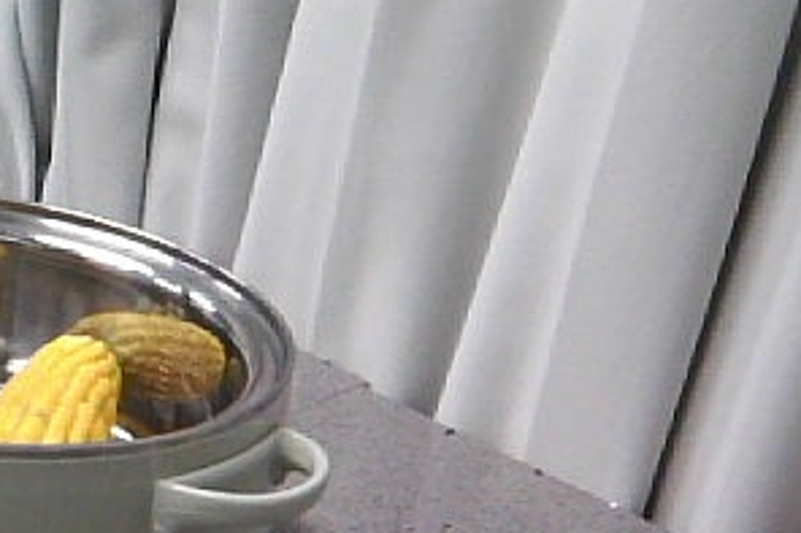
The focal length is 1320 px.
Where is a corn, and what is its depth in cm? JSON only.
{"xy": [171, 361], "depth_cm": 58.4}
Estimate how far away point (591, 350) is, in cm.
78.2
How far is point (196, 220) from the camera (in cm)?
91.3
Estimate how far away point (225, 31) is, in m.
0.845
